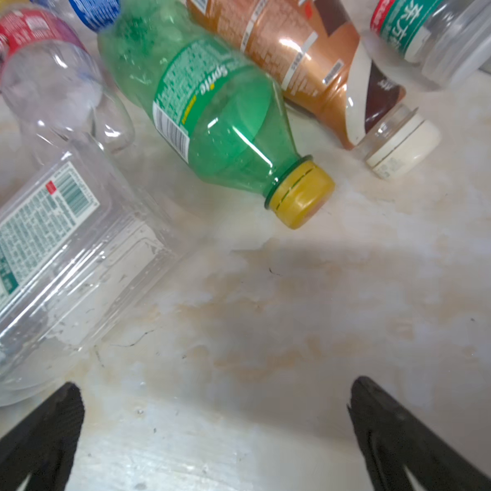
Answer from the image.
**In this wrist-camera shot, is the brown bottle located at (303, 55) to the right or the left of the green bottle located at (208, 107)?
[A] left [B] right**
B

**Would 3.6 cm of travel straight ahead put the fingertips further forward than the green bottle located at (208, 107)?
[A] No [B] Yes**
A

